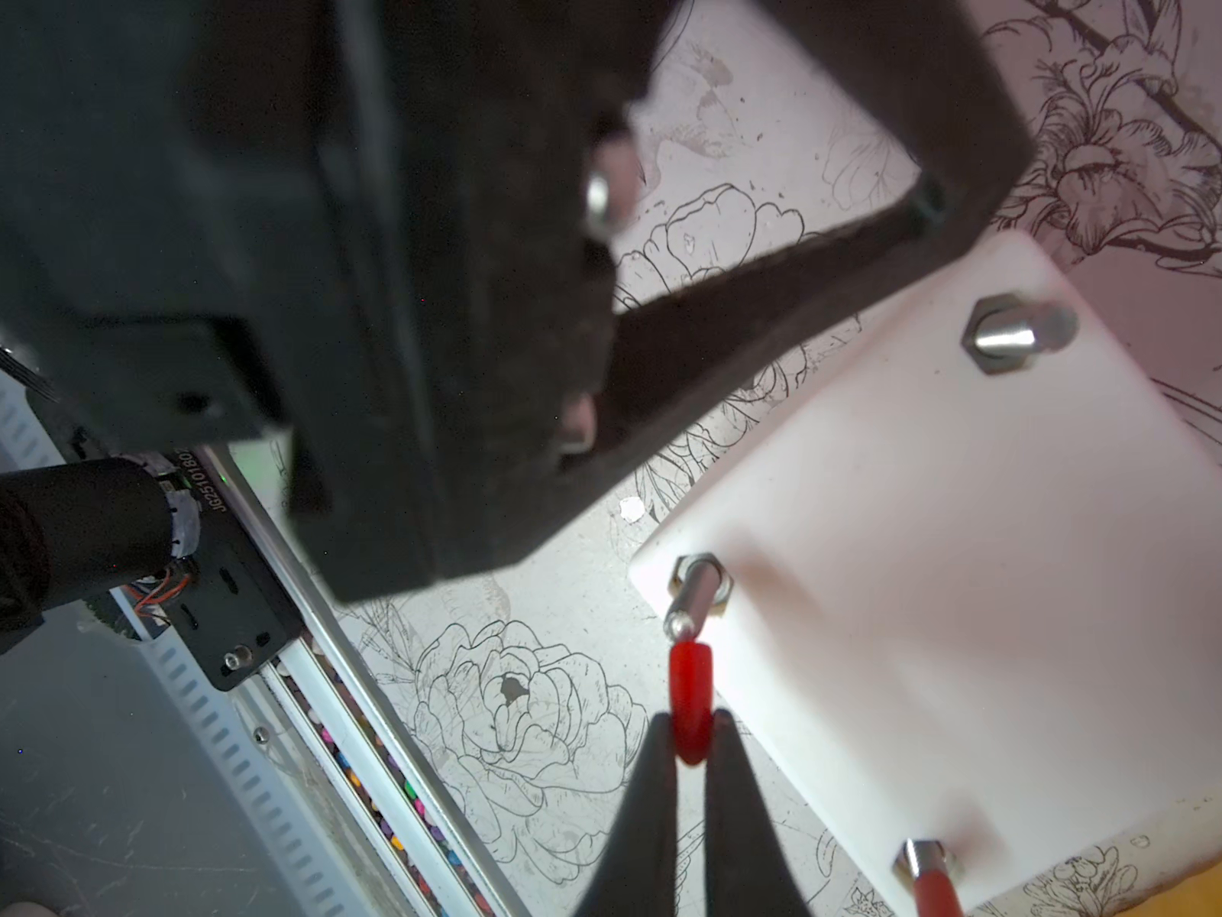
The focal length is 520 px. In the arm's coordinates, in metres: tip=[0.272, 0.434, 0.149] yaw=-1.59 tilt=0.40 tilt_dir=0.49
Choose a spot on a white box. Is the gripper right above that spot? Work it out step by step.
White box: at (1000, 556)
Where the gripper would land: (714, 667)
Offset right in the image ≈ 0.058 m
Offset up in the image ≈ 0.029 m
Image right, in the arm's axes = (cos(yaw), sin(yaw)) = (cos(-1.59), sin(-1.59)) = (-0.019, -1.000)
Image up, in the arm's axes = (-sin(yaw), cos(yaw)) = (1.000, -0.019)
Move = offset right × image right + offset up × image up = 0.058 × (-0.019, -1.000) + 0.029 × (1.000, -0.019) = (0.028, -0.059) m
Goal = tip + move = (0.272, 0.434) + (0.028, -0.059) = (0.300, 0.375) m
Distance to move = √(0.028² + (-0.059)²) = 0.065 m
Lined up (within 0.02 m)? 0.065 ≥ 0.02, so no
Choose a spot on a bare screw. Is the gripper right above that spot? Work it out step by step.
Bare screw: at (695, 591)
Where the gripper would land: (714, 667)
Offset right in the image ≈ -0.002 m
Offset up in the image ≈ 0.021 m
Image right, in the arm's axes = (cos(yaw), sin(yaw)) = (cos(-1.59), sin(-1.59)) = (-0.019, -1.000)
Image up, in the arm's axes = (-sin(yaw), cos(yaw)) = (1.000, -0.019)
Move = offset right × image right + offset up × image up = -0.002 × (-0.019, -1.000) + 0.021 × (1.000, -0.019) = (0.021, 0.002) m
Goal = tip + move = (0.272, 0.434) + (0.021, 0.002) = (0.293, 0.436) m
Distance to move = √(0.021² + 0.002²) = 0.021 m
Lined up (within 0.02 m)? 0.021 ≥ 0.02, so no
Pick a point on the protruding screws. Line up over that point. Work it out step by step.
Protruding screws: at (1016, 329)
Where the gripper would land: (714, 667)
Offset right in the image ≈ 0.056 m
Offset up in the image ≈ 0.071 m
Image right, in the arm's axes = (cos(yaw), sin(yaw)) = (cos(-1.59), sin(-1.59)) = (-0.019, -1.000)
Image up, in the arm's axes = (-sin(yaw), cos(yaw)) = (1.000, -0.019)
Move = offset right × image right + offset up × image up = 0.056 × (-0.019, -1.000) + 0.071 × (1.000, -0.019) = (0.070, -0.057) m
Goal = tip + move = (0.272, 0.434) + (0.070, -0.057) = (0.342, 0.377) m
Distance to move = √(0.070² + (-0.057)²) = 0.090 m
Lined up already (within 0.02 m)? 0.090 ≥ 0.02, so no
